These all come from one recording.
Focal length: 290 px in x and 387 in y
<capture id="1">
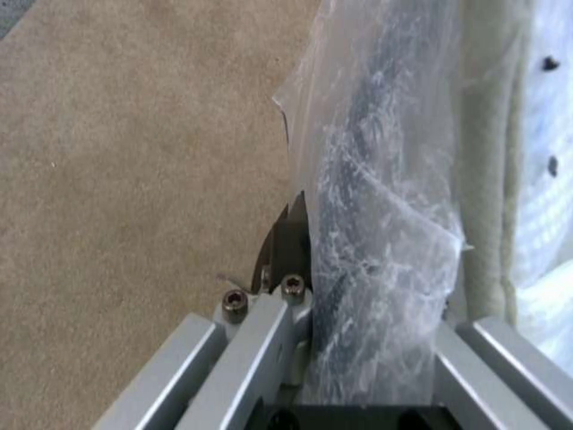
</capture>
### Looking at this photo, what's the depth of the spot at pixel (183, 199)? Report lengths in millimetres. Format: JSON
{"estimate_mm": 428}

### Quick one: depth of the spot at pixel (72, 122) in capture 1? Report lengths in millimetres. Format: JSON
{"estimate_mm": 429}

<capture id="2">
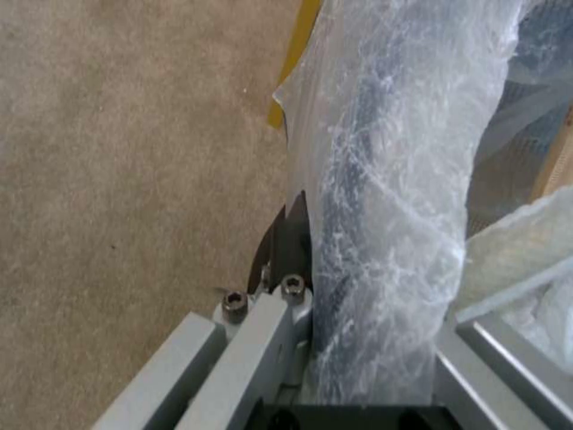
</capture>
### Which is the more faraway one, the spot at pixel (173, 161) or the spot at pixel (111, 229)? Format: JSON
{"estimate": "spot at pixel (173, 161)"}

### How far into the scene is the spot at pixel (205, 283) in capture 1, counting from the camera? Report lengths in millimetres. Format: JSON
{"estimate_mm": 395}

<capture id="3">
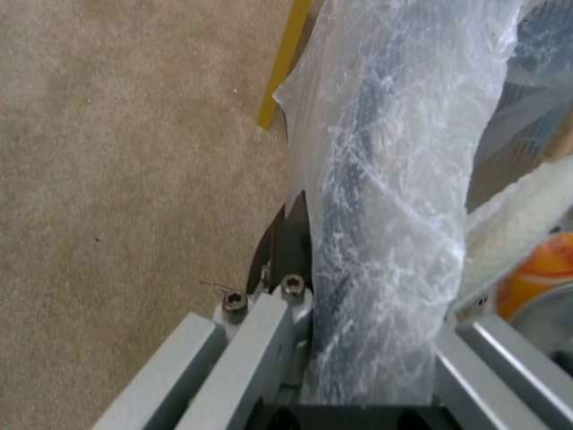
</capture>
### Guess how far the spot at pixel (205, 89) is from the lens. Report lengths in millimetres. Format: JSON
{"estimate_mm": 527}

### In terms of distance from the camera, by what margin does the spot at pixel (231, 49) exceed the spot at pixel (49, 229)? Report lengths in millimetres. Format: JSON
{"estimate_mm": 248}

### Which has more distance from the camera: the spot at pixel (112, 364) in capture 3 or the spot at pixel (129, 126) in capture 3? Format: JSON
{"estimate": "spot at pixel (129, 126) in capture 3"}

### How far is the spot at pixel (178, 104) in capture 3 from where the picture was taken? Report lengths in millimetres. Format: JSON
{"estimate_mm": 492}

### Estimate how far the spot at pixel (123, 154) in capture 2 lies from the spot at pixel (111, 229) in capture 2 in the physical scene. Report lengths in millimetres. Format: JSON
{"estimate_mm": 92}

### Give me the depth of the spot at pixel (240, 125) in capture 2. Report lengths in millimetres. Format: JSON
{"estimate_mm": 512}

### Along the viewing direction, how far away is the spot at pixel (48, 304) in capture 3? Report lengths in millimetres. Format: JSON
{"estimate_mm": 319}

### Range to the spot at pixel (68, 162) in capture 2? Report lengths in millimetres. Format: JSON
{"estimate_mm": 388}

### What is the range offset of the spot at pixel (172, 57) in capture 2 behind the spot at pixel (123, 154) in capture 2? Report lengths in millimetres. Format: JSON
{"estimate_mm": 105}

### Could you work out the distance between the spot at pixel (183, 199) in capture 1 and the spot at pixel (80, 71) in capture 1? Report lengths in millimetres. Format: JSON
{"estimate_mm": 238}

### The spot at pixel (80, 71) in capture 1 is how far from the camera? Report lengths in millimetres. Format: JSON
{"estimate_mm": 460}

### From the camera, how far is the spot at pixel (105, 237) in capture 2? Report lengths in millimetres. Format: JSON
{"estimate_mm": 366}

